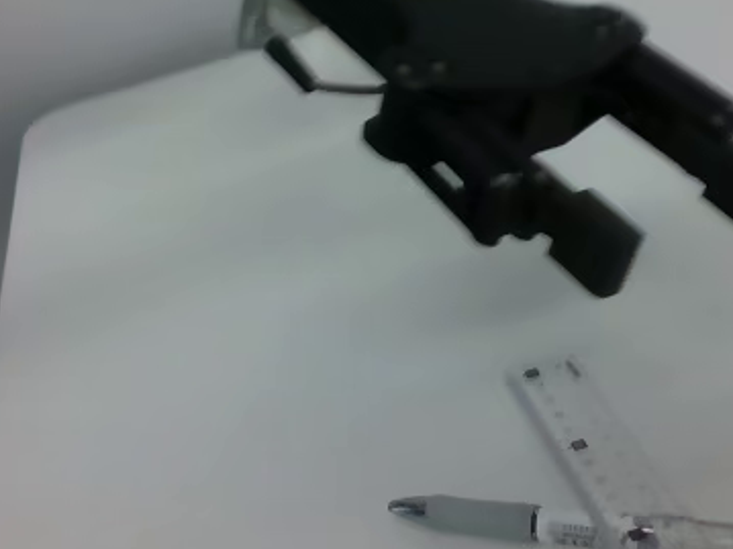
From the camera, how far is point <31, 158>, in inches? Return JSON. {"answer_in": 29}
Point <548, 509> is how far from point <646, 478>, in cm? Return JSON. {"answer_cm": 3}
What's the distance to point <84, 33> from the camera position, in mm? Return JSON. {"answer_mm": 801}
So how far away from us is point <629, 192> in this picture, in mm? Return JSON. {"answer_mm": 566}
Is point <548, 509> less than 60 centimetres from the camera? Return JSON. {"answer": true}
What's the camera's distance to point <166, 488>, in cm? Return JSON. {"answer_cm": 49}
